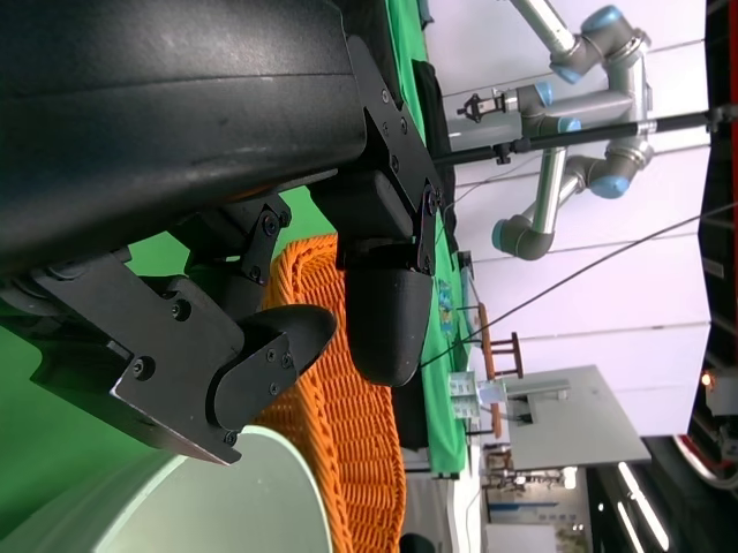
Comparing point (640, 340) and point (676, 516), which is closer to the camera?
point (640, 340)

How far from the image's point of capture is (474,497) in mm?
1346

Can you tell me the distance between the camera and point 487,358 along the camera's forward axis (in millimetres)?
1077

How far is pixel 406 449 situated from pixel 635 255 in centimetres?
132.1

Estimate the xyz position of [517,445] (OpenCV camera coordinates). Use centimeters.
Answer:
(40.1, 47.9, 128.1)

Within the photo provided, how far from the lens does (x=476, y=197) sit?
1.816 meters

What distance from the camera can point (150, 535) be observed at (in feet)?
0.750

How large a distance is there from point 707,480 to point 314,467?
16.846 feet

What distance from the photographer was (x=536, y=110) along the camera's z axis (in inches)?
50.82

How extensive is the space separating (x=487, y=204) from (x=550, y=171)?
1.699 ft

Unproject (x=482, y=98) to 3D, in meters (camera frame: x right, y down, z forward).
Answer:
(0.311, -0.527, 1.321)

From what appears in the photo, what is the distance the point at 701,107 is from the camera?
154.8 centimetres

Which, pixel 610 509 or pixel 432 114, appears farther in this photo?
pixel 610 509

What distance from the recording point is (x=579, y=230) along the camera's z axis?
180.0 centimetres

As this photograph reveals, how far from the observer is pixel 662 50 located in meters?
1.516

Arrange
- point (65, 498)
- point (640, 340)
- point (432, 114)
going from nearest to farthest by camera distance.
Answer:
point (65, 498) < point (432, 114) < point (640, 340)

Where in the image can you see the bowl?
[206,495]

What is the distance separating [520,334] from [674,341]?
0.589 m
